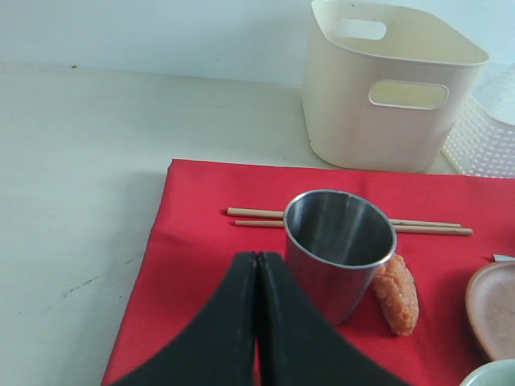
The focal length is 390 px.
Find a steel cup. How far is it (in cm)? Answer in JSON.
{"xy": [339, 241], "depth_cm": 31.8}
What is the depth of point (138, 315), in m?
0.281
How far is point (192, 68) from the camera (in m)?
0.653
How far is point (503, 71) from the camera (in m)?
0.596
